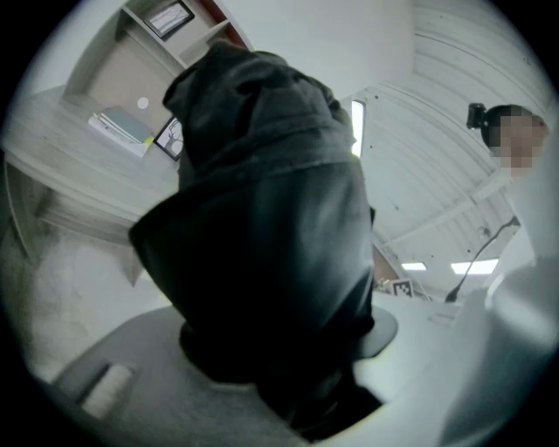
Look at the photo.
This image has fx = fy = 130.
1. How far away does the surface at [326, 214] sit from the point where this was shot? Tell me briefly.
Estimated at 7.9 centimeters.
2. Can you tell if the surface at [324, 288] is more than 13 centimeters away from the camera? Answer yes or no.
no
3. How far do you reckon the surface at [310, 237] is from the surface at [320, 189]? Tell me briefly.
It's about 3.0 centimeters.
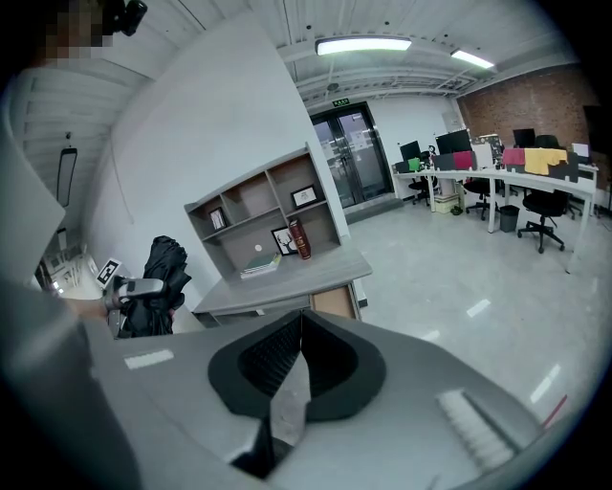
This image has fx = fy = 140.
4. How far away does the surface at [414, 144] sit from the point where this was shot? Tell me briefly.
Estimated at 203.2 centimeters.
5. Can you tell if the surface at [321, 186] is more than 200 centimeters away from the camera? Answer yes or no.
no
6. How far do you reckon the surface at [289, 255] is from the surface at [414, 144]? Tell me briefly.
It's about 312.5 centimeters.
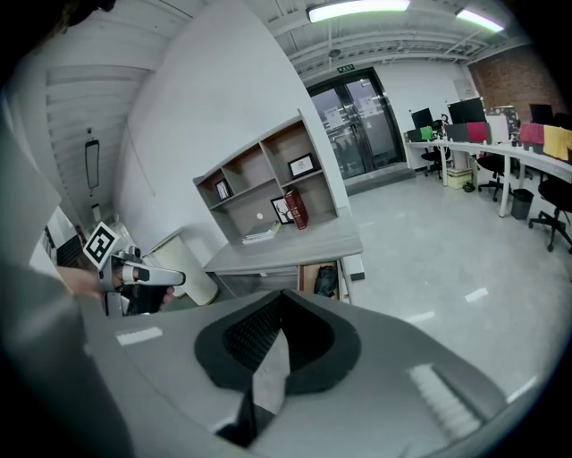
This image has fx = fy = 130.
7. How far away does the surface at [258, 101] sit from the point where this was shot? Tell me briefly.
Estimated at 66.4 centimeters.
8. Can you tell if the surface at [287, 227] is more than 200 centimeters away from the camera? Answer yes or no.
no
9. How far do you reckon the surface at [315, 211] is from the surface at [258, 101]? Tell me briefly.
It's about 81.6 centimeters.
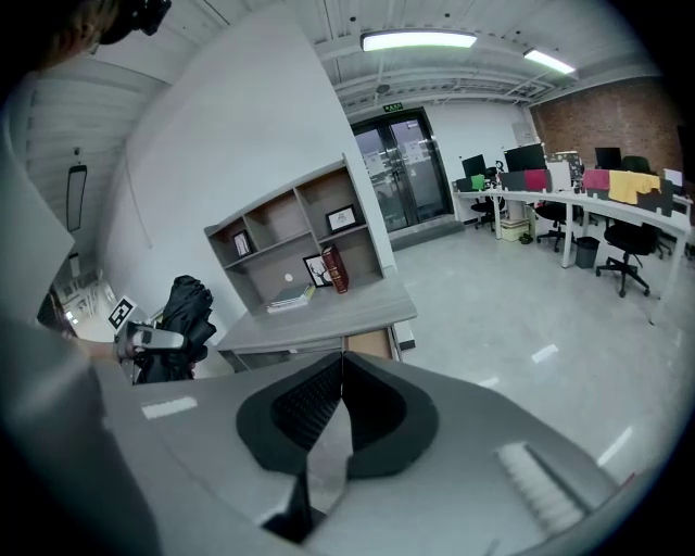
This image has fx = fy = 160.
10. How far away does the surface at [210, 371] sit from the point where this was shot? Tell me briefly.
Estimated at 91.9 centimeters.
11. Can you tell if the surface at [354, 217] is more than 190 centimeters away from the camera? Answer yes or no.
no
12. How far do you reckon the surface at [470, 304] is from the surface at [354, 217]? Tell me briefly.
It's about 136.7 centimeters.
